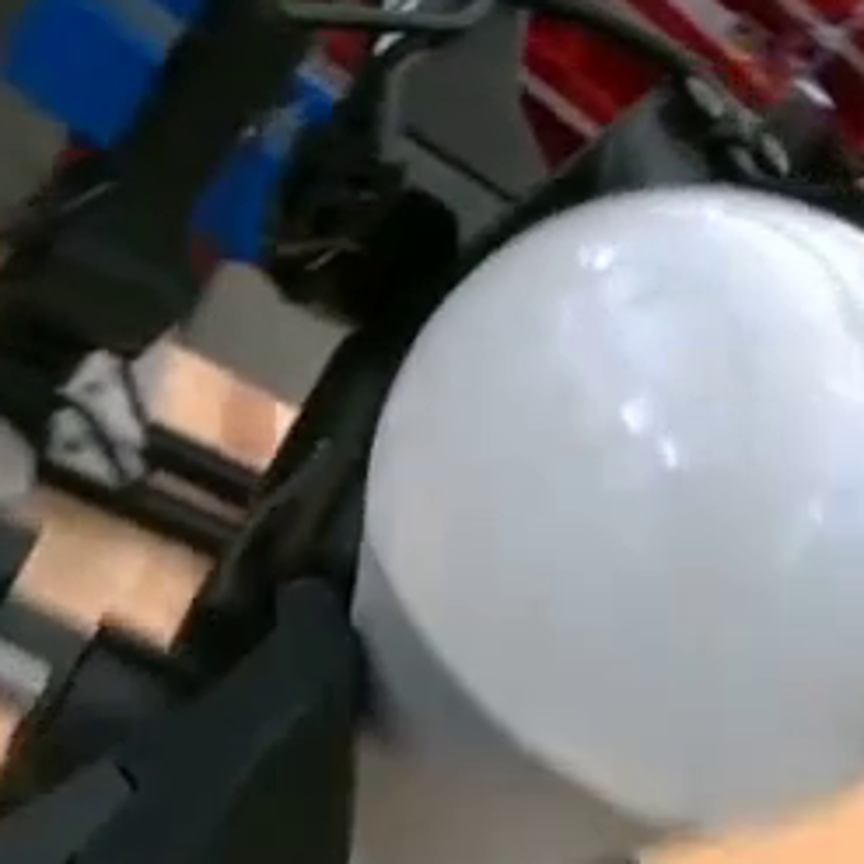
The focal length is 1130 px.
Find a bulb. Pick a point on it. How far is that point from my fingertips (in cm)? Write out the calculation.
Where the fingertips would meet: at (671, 670), depth ≈ 10.9 cm
Bulb: at (680, 508), depth ≈ 8.8 cm
Ahead = object depth - fingertip depth = 8.8 - 10.9 = -2.1 cm
Right of the fingertips ≈ -0.1 cm
Down from the fingertips ≈ -1.6 cm
Straight-line distance = √(ahead² + right² + down²) = √((-2.1)² + (-0.1)² + (-1.6)²) = 2.6 cm
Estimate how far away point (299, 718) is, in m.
0.082
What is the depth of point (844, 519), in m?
0.088
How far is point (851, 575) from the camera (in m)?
0.088
